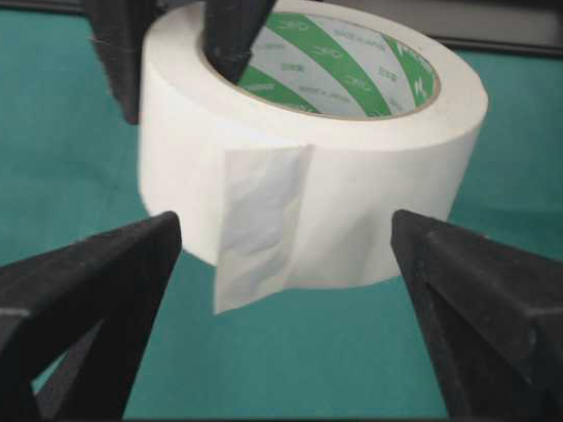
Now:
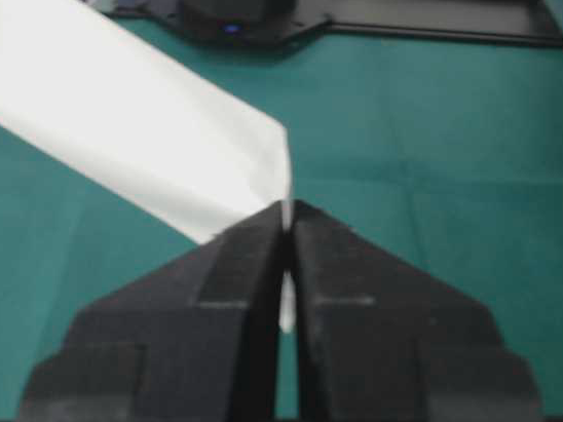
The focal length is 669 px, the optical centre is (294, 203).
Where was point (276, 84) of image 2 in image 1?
hidden
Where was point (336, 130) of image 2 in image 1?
hidden
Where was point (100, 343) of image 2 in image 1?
on the gripper
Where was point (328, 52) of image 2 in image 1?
hidden
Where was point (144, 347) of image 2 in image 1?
on the gripper
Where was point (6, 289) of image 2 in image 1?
hidden
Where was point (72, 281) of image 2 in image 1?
hidden
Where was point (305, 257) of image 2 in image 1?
on the gripper
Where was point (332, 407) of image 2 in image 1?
on the gripper
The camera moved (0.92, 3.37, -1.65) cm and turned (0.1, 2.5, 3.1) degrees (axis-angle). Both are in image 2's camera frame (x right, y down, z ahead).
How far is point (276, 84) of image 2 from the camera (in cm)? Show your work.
Same point in image 1: hidden, so can't triangulate
Depth by eye ≈ 45.4 cm
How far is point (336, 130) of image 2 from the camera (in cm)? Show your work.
Same point in image 1: hidden, so can't triangulate
Depth by eye ≈ 42.0 cm
